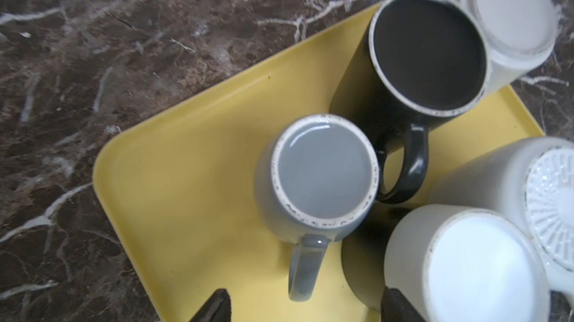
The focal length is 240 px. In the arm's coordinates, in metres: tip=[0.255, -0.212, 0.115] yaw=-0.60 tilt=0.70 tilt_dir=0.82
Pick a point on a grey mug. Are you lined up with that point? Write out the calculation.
Grey mug: pixel (324, 171)
Where the gripper would land if lowered vertically: (294, 280)
Gap right in the image ≈ 0.011 m
Gap up in the image ≈ 0.053 m
Image right, in the arm's axes = (cos(yaw), sin(yaw)) = (cos(-0.60), sin(-0.60)) = (0.825, -0.565)
Image up, in the arm's axes = (-sin(yaw), cos(yaw)) = (0.565, 0.825)
Move = gap right · image right + gap up · image up = 0.011 · (0.825, -0.565) + 0.053 · (0.565, 0.825) = (0.039, 0.038) m
Target = tip + move = (0.255, -0.212) + (0.039, 0.038) = (0.294, -0.174) m
Distance to move = √(0.039² + 0.038²) = 0.054 m
Lined up (within 0.02 m)? 0.054 ≥ 0.02, so no
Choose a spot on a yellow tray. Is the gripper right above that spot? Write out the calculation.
Yellow tray: pixel (192, 185)
Where the gripper would land if lowered vertically: (294, 280)
Gap right in the image ≈ -0.083 m
Gap up in the image ≈ 0.062 m
Image right, in the arm's axes = (cos(yaw), sin(yaw)) = (cos(-0.60), sin(-0.60)) = (0.825, -0.565)
Image up, in the arm's axes = (-sin(yaw), cos(yaw)) = (0.565, 0.825)
Move = gap right · image right + gap up · image up = -0.083 · (0.825, -0.565) + 0.062 · (0.565, 0.825) = (-0.033, 0.098) m
Target = tip + move = (0.255, -0.212) + (-0.033, 0.098) = (0.222, -0.114) m
Distance to move = √((-0.033)² + 0.098²) = 0.103 m
Lined up (within 0.02 m)? 0.103 ≥ 0.02, so no
